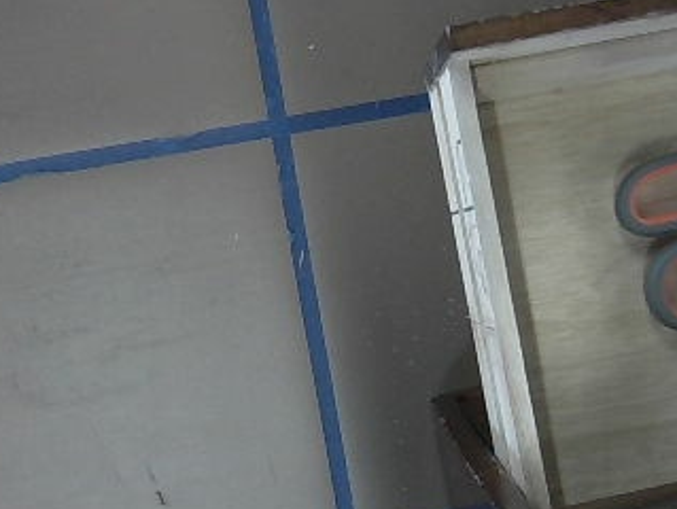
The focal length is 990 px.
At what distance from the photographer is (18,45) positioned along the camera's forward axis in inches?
21.01

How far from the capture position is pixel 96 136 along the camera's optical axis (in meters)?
0.539

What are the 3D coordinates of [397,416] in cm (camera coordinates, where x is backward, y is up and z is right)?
(-55.8, -9.2, 3.4)

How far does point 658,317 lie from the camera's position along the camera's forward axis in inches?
16.91

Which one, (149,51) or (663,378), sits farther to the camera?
(149,51)

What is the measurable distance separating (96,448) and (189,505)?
62mm

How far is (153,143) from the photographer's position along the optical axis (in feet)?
1.774

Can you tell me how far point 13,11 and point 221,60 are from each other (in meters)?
0.111

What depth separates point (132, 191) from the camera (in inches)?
21.34

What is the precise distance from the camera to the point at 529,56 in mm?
382

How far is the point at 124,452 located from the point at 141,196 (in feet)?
0.472

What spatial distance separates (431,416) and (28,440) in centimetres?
22.6

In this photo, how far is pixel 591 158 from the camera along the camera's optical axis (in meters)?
0.434

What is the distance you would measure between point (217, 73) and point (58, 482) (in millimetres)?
244

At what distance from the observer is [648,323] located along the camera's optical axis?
1.417 ft

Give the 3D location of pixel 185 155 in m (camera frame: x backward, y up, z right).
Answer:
(-0.542, 0.053, -0.082)

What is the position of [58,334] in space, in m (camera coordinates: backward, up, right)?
(-0.547, -0.044, -0.154)

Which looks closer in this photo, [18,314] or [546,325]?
[546,325]

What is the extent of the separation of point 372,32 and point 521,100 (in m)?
0.134

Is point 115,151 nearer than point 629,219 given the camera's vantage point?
No

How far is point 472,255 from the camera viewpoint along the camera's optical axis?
16.04 inches
